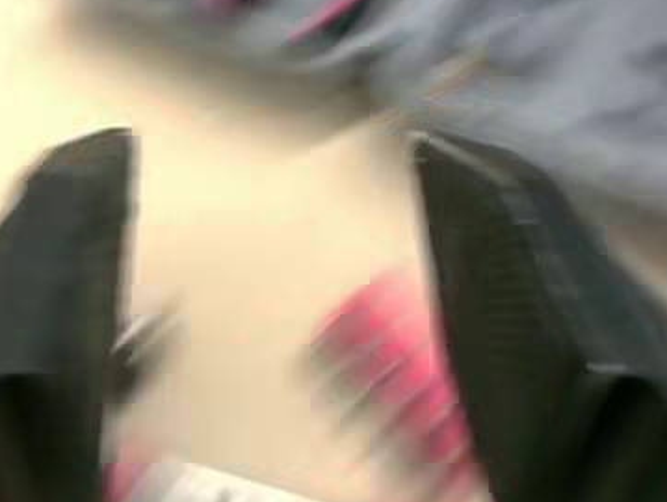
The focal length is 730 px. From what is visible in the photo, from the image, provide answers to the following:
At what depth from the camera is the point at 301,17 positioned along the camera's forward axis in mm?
236

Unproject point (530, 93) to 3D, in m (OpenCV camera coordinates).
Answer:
(0.058, -0.047, 0.220)

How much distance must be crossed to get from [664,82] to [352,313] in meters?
0.121

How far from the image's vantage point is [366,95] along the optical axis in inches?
8.93

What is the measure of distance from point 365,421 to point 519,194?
10.6 cm

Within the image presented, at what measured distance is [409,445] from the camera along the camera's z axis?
16.4 centimetres

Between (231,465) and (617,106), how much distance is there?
0.490 ft

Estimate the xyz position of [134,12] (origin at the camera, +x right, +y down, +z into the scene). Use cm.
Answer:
(-6.9, -8.2, 23.8)

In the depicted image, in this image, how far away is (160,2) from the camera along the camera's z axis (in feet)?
0.776

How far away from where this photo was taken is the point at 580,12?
241 millimetres

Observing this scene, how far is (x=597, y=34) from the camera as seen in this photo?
236mm

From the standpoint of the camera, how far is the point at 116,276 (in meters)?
0.083

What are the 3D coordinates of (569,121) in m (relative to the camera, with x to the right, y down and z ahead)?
(0.068, -0.038, 0.215)

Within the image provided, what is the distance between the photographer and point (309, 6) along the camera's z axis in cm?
24.0

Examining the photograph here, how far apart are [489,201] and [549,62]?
16.7 cm

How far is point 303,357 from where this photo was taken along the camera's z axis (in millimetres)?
181

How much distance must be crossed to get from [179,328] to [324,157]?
0.223 ft

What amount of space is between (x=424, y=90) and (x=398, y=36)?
1.07 inches
